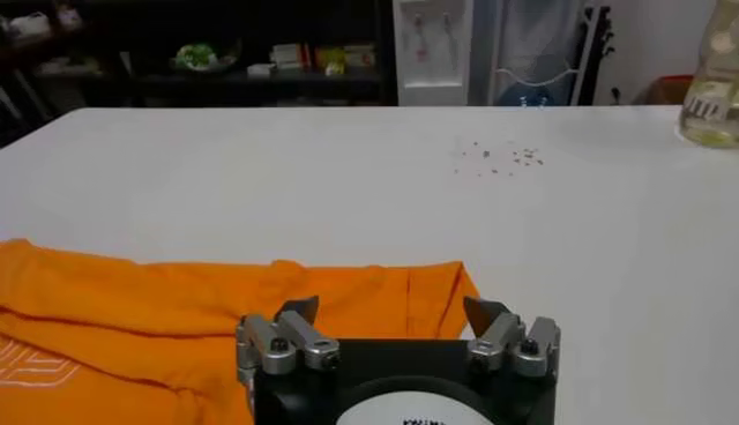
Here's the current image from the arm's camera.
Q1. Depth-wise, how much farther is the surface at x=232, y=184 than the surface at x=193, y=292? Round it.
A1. 15 centimeters

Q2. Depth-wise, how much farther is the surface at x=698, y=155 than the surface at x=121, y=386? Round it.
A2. 17 centimeters

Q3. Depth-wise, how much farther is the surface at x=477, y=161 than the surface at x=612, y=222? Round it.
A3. 11 centimeters

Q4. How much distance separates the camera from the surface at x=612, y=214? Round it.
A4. 41 centimeters

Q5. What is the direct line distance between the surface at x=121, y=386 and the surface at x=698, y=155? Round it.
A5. 67 centimeters

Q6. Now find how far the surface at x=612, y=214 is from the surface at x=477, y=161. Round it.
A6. 17 centimeters

